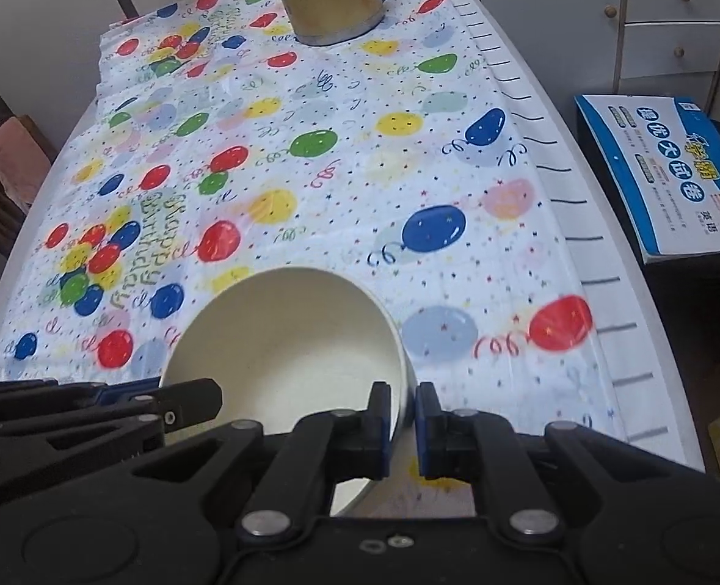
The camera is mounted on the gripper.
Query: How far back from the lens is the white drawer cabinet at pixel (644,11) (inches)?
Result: 24.3 inches
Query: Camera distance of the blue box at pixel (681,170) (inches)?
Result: 25.2 inches
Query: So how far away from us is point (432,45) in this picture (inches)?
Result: 19.8 inches
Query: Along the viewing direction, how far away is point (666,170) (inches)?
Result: 25.5 inches
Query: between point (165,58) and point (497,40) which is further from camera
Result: point (165,58)
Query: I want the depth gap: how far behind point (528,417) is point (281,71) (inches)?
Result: 11.5 inches
